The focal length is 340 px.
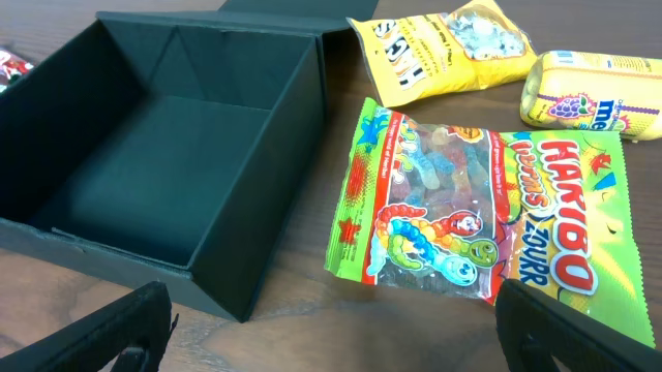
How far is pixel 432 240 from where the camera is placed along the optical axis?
20.2cm

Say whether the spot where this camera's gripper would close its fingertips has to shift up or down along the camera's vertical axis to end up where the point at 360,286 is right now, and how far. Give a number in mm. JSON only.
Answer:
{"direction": "down", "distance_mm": 29}

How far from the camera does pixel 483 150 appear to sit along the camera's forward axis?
233 mm

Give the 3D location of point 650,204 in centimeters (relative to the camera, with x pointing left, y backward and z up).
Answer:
(-22.0, -22.7, -1.3)

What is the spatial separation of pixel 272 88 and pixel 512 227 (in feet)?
0.660

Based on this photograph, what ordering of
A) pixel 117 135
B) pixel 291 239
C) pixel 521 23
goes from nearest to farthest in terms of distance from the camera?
pixel 291 239
pixel 117 135
pixel 521 23

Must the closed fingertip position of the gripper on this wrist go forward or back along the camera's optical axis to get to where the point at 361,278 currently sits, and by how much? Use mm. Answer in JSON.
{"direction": "forward", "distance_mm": 101}

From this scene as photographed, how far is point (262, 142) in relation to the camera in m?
0.174

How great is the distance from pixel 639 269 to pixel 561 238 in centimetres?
4.3

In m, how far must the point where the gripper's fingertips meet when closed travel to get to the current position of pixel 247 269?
0.104

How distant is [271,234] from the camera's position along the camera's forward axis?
0.214 meters

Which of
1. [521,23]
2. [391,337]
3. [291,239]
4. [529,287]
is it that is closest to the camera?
[529,287]

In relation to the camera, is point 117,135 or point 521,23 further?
point 521,23

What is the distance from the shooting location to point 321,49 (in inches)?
9.06

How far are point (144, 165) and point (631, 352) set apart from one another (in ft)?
1.003

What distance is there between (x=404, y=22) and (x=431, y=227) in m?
0.208

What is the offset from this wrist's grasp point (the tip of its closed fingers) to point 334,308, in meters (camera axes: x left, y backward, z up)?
(-0.004, -0.108, -0.040)

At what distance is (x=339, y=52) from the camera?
1.174 feet

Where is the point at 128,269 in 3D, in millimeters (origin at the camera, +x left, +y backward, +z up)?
(97, -162, -41)

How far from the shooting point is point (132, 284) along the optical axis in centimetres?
19.9

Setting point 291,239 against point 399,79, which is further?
point 399,79

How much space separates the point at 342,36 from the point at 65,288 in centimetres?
32.4

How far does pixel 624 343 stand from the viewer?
60 mm

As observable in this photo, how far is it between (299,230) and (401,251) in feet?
0.241

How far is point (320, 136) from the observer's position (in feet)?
0.916

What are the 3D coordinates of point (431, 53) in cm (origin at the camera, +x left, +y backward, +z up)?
(-9.1, -29.2, 11.5)
